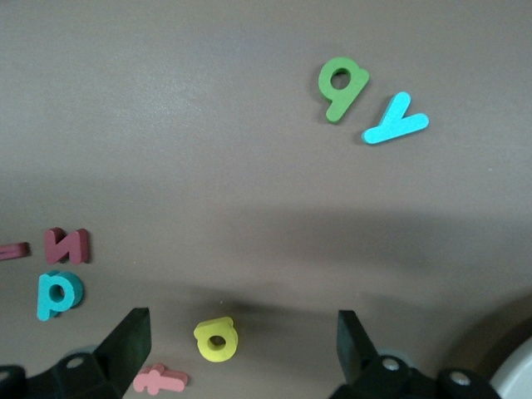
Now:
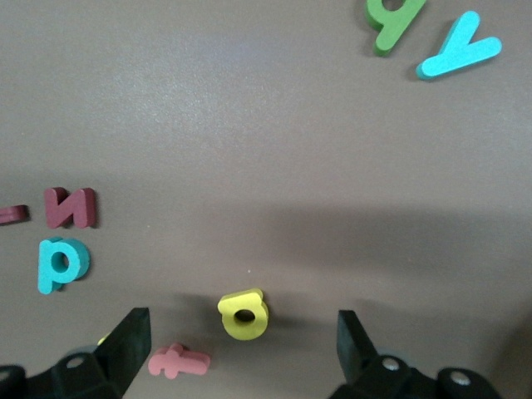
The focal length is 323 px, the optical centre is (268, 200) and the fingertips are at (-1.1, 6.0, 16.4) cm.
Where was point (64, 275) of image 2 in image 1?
[60, 304]
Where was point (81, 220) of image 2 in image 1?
[75, 257]
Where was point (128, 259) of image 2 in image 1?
[116, 291]
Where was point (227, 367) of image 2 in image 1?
[202, 384]
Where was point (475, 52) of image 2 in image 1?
[408, 125]
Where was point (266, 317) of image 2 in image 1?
[235, 341]
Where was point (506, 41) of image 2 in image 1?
[432, 118]
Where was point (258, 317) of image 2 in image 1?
[228, 343]
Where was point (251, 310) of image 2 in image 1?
[223, 336]
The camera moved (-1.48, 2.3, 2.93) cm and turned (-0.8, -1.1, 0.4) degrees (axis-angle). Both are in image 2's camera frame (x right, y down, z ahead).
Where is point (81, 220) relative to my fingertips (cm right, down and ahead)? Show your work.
Same point in image 1: (75, 257)
Lens distortion: small
Without the rotation = (75, 257) rotated by (0.8, 1.1, -0.4) degrees = (84, 253)
Disparity in y = 253 − 220 = 33 px
Pixels from centre = 253 − 200 = 53 px
Depth = (focal length × move down − pixels from centre × move ahead) ÷ disparity = (323 × 2.3 − 53 × 2.93) ÷ 33 = (742.9 − 155.29) ÷ 33 = 587.61 ÷ 33 = 17.8 cm
Right of the camera = (x − centre x) × depth ÷ focal length = (81 − 268) × 17.8 ÷ 323 = -10.3 cm
Down from the camera = (y − centre y) × depth ÷ focal length = (220 − 200) × 17.8 ÷ 323 = 1.1 cm
Offset = (right, down, depth) − fingertips = (-10.3, 1.1, 17.8) − (-1.1, 6.0, 16.4) = (-9.2, -4.9, 1.4) cm
Between the fingers? no
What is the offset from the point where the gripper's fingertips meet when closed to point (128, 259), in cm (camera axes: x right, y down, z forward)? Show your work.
Same point in image 1: (116, 291)
Lens distortion: small
Without the rotation = (116, 291) rotated by (0.8, 1.1, -0.4) degrees = (125, 286)
Disparity in y = 286 − 259 = 27 px
Pixels from centre = 286 − 200 = 86 px
Depth = (focal length × move down − pixels from centre × move ahead) ÷ disparity = (323 × 2.3 − 86 × 2.93) ÷ 27 = (742.9 − 251.98) ÷ 27 = 490.92 ÷ 27 = 18.2 cm
Right of the camera = (x − centre x) × depth ÷ focal length = (128 − 268) × 18.2 ÷ 323 = -7.9 cm
Down from the camera = (y − centre y) × depth ÷ focal length = (259 − 200) × 18.2 ÷ 323 = 3.3 cm
Offset = (right, down, depth) − fingertips = (-7.9, 3.3, 18.2) − (-1.1, 6.0, 16.4) = (-6.8, -2.7, 1.8) cm
Between the fingers? no
